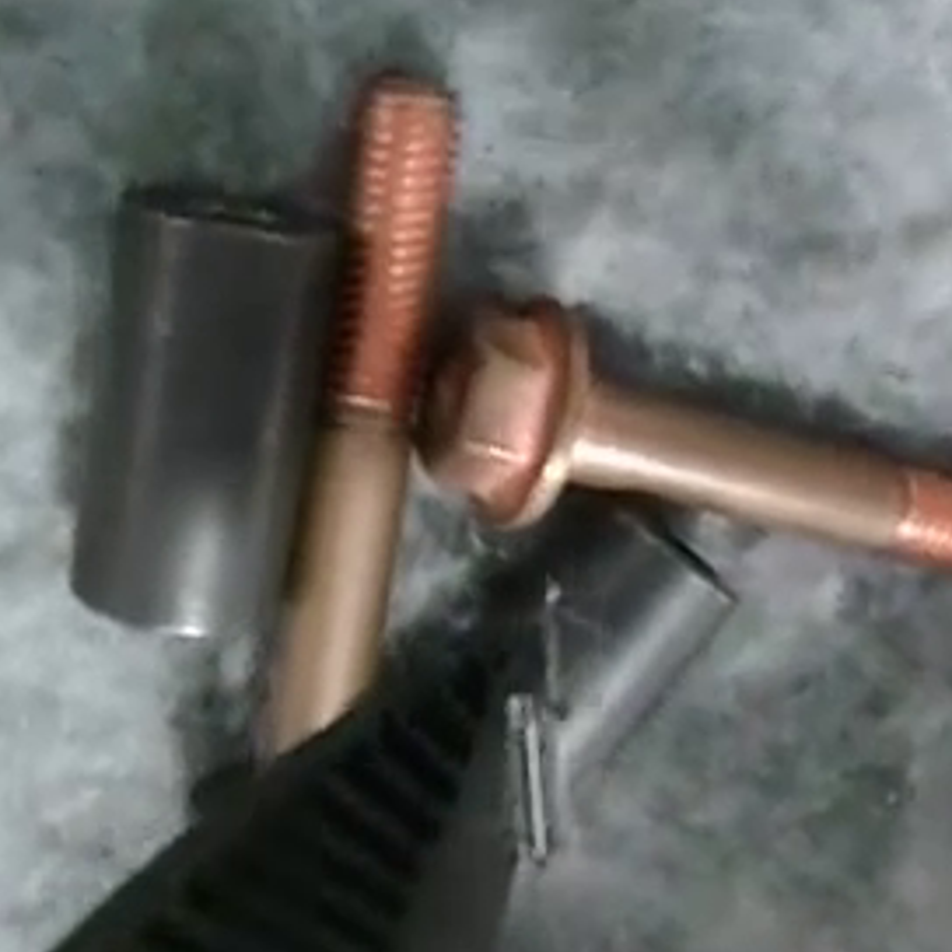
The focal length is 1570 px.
<question>From the viewpoint of someone looking out from the camera, is the bolt near (757, 484) on their left or right?</question>
<answer>Right.</answer>
<question>If someone blew on the bolt near (757, 484) from the side facing away from the middle of the photo, which way would it drift in the image, left or right?</question>
<answer>Left.</answer>
